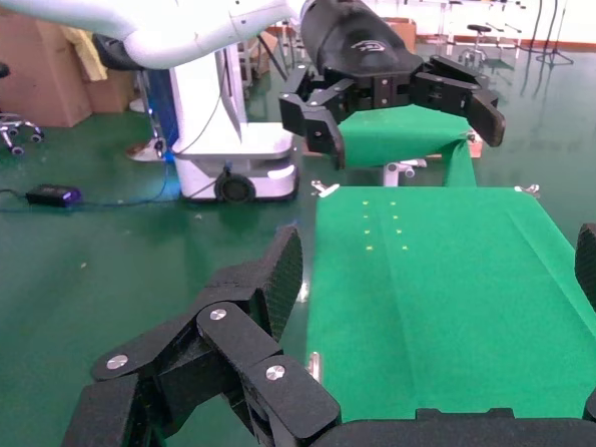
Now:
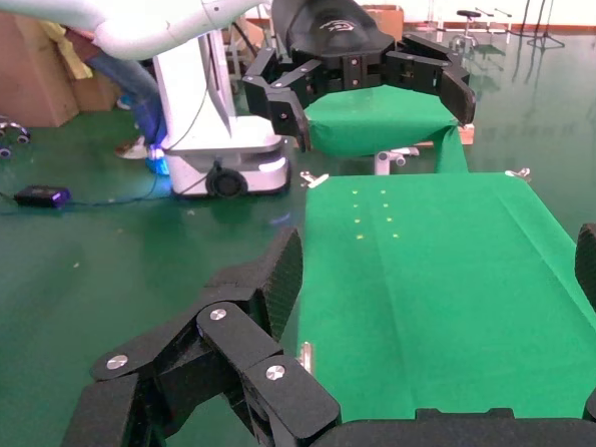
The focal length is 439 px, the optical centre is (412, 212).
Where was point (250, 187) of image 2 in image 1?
[258, 193]
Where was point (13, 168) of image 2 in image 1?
[25, 166]
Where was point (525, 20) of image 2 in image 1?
[534, 36]
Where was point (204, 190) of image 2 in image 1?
[213, 195]
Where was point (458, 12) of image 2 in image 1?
[468, 26]
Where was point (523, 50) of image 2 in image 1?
[532, 66]
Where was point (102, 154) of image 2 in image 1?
[113, 155]
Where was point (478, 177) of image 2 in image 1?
[487, 192]
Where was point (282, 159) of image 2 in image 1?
[291, 167]
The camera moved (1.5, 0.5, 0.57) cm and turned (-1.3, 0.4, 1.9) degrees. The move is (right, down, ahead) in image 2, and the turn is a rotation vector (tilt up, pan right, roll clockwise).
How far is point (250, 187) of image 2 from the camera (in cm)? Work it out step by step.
In image 1: (258, 193)
Lens distortion: small
Corrected for the turn = (258, 193) rotated by (1.3, -0.4, -1.9) degrees = (254, 188)
Parallax in x = 254 - 250 = 4 px, too small to triangulate
Depth by eye ~ 193.9 cm
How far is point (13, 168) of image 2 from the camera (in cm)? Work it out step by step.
In image 1: (25, 166)
Lens distortion: small
Corrected for the turn = (25, 166) rotated by (1.3, -0.4, -1.9) degrees = (17, 169)
Parallax in x = 17 - 13 = 4 px, too small to triangulate
Depth by eye ~ 210.5 cm
